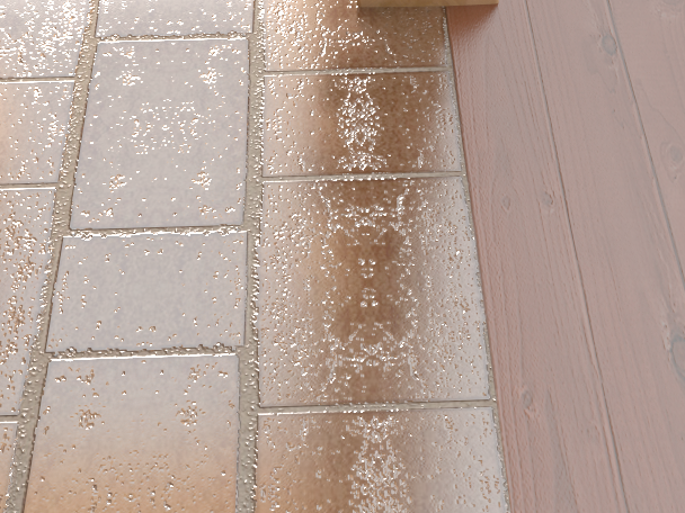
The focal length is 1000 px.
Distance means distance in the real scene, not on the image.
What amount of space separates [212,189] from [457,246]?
0.51 m

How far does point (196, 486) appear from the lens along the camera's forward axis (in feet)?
5.42

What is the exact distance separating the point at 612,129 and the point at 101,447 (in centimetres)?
121

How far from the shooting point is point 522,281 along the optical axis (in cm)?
188

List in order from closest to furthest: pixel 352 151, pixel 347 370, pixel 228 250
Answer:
pixel 347 370, pixel 228 250, pixel 352 151

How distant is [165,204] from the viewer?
78.5 inches

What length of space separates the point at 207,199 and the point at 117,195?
0.18 meters

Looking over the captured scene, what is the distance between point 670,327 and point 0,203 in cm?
132

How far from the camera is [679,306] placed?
1.85 m

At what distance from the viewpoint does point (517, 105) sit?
2142 mm

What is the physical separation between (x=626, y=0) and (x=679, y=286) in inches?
31.4

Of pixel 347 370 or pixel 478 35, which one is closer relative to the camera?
pixel 347 370

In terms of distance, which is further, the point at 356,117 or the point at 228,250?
the point at 356,117

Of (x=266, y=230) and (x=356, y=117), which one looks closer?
(x=266, y=230)

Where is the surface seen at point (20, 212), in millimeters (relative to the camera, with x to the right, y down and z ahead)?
(-638, -88, 1986)

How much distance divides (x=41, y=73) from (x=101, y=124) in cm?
22

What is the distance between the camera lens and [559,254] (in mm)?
1916

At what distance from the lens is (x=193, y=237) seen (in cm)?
195

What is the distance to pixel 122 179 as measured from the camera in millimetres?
2032

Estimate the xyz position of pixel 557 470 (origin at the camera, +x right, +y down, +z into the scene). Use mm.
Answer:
(358, 358, 1664)

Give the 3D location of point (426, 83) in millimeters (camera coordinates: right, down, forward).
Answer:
(183, -377, 2181)

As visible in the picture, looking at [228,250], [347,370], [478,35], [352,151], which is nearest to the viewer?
[347,370]

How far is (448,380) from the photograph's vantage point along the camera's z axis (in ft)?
5.78
